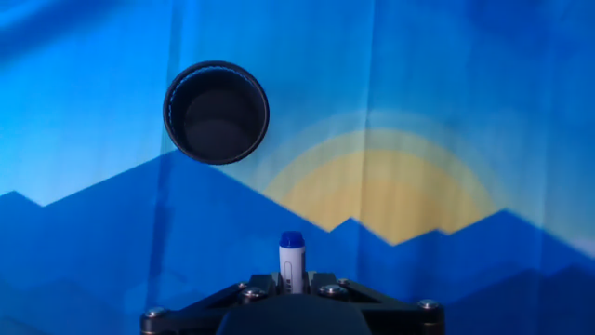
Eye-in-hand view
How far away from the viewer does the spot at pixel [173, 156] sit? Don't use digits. Thirty-eight centimetres
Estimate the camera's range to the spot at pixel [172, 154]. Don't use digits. Thirty-eight centimetres
